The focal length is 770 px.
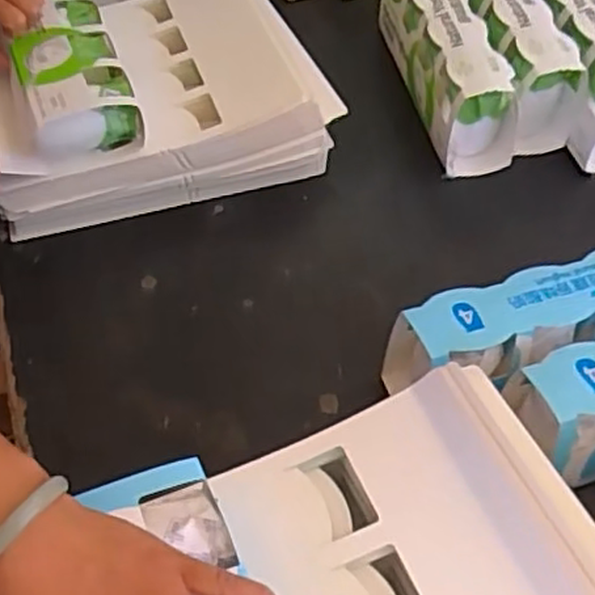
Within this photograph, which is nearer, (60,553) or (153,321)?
(60,553)

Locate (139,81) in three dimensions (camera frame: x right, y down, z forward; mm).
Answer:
(-163, -220, 775)

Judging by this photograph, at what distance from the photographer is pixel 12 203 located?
2.222ft

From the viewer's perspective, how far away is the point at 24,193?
67.6 centimetres

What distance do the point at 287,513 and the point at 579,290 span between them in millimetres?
269

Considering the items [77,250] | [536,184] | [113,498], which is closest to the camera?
[113,498]

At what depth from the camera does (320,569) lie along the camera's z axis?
1.440ft

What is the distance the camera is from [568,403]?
0.521 m

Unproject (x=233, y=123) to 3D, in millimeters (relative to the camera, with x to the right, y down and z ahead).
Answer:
(-61, -161, 716)

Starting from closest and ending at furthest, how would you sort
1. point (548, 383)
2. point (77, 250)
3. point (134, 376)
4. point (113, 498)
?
1. point (113, 498)
2. point (548, 383)
3. point (134, 376)
4. point (77, 250)

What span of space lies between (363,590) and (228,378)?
0.758 feet

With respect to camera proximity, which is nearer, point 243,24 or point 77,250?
point 77,250

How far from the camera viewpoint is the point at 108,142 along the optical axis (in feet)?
2.267

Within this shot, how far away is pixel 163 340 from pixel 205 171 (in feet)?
0.581

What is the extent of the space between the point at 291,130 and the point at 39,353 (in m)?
0.307

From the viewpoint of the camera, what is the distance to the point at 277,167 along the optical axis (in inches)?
29.48

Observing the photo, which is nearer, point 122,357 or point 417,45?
point 122,357

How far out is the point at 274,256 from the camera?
713 mm

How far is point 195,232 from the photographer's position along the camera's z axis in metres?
0.736

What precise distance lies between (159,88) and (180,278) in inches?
8.25

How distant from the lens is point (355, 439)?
478 millimetres

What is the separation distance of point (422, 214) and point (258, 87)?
7.82 inches

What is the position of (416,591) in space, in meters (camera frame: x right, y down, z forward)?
(0.062, 0.159, 0.429)
